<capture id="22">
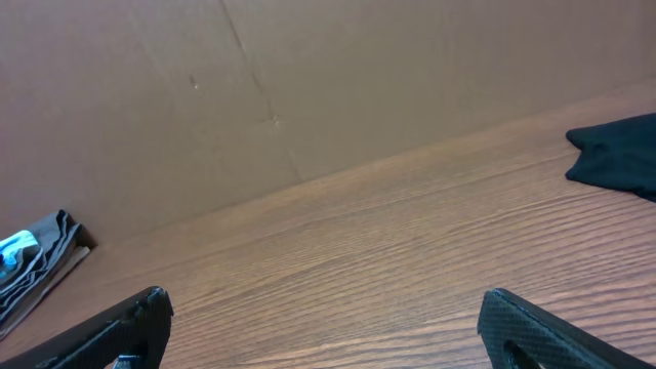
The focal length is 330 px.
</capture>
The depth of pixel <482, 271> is 32.1 cm.
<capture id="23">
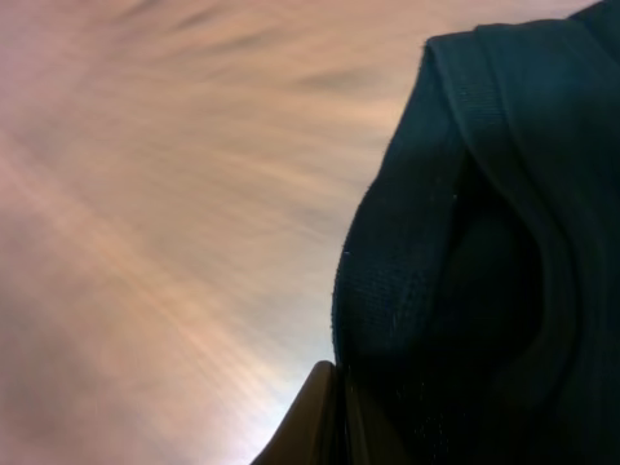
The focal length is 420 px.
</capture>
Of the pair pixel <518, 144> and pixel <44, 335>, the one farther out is pixel <44, 335>.
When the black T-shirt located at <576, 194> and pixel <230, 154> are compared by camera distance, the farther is pixel <230, 154>.
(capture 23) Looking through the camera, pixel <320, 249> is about 17.0 cm away.
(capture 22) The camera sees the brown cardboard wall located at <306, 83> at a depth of 56.2 cm.
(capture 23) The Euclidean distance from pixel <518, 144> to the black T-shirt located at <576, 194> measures 2.4 cm.
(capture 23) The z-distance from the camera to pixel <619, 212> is 12.2 cm.
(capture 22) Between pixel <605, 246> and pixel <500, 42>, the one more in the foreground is pixel <605, 246>.
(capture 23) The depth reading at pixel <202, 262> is 19.6 cm.
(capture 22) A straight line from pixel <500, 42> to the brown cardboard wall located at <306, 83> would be 31.9 cm long.
